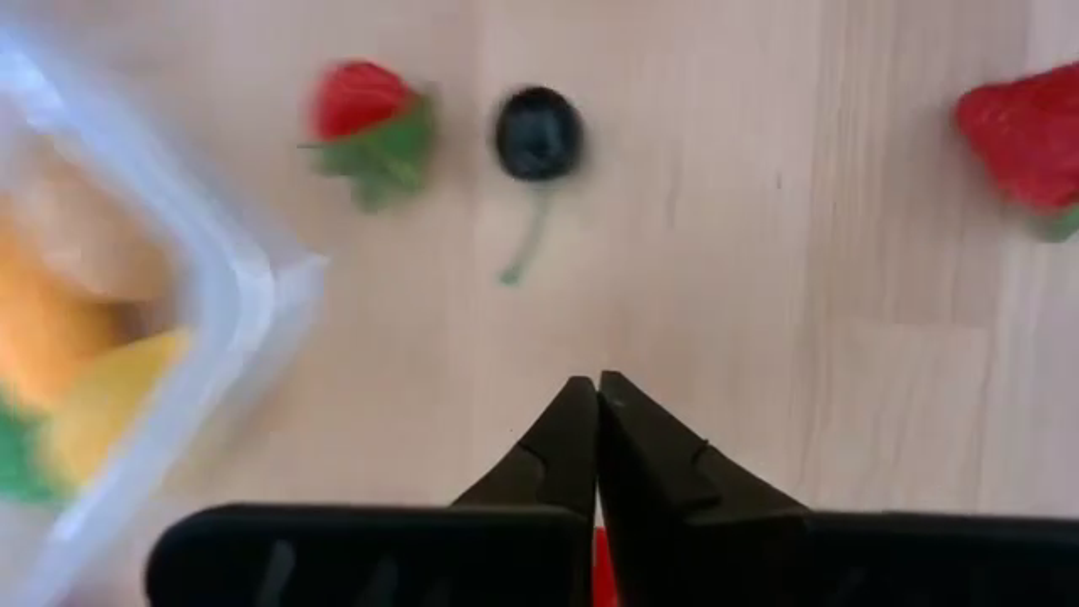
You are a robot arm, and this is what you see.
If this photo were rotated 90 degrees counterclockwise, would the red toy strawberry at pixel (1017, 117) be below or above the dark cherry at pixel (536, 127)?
above

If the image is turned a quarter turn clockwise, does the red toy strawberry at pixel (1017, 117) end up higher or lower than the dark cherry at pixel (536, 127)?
lower

